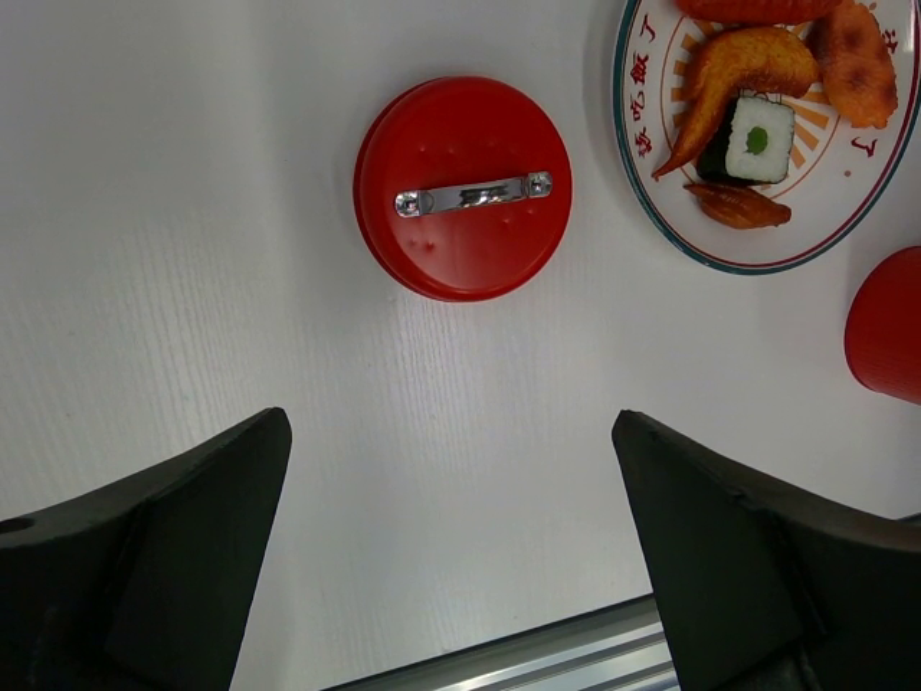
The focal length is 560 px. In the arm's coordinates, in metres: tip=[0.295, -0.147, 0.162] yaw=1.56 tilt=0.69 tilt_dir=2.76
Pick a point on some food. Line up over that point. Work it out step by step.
Food: pixel (849, 46)
Going straight down, the gripper lands at: (375, 321)
Gap right in the picture ≈ 0.254 m
Gap up in the picture ≈ 0.147 m
Picture right, in the arm's axes = (cos(yaw), sin(yaw)) = (cos(1.56), sin(1.56)) = (0.011, 1.000)
Picture up, in the arm's axes = (-sin(yaw), cos(yaw)) = (-1.000, 0.011)
Move = gap right × picture right + gap up × picture up = 0.254 × (0.011, 1.000) + 0.147 × (-1.000, 0.011) = (-0.144, 0.256) m
Target = tip + move = (0.295, -0.147) + (-0.144, 0.256) = (0.151, 0.109) m
Length of the move = √((-0.144)² + 0.256²) = 0.294 m
Already lined up (within 0.02 m)? 0.294 ≥ 0.02, so no
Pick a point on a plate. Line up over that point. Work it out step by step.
Plate: pixel (842, 166)
Going straight down, the gripper lands at: (375, 321)
Gap right in the picture ≈ 0.278 m
Gap up in the picture ≈ 0.087 m
Picture right, in the arm's axes = (cos(yaw), sin(yaw)) = (cos(1.56), sin(1.56)) = (0.011, 1.000)
Picture up, in the arm's axes = (-sin(yaw), cos(yaw)) = (-1.000, 0.011)
Move = gap right × picture right + gap up × picture up = 0.278 × (0.011, 1.000) + 0.087 × (-1.000, 0.011) = (-0.084, 0.279) m
Target = tip + move = (0.295, -0.147) + (-0.084, 0.279) = (0.211, 0.132) m
Length of the move = √((-0.084)² + 0.279²) = 0.291 m
Already lined up (within 0.02 m)? 0.291 ≥ 0.02, so no
